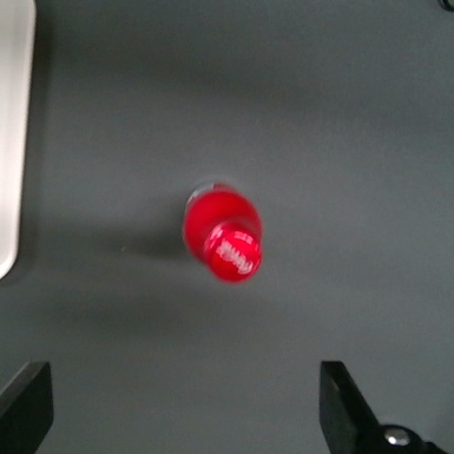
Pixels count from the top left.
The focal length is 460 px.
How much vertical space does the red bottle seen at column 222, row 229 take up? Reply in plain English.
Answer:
Its top is 0.179 m up.
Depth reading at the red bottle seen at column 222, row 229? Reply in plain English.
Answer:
Roughly 0.226 m.
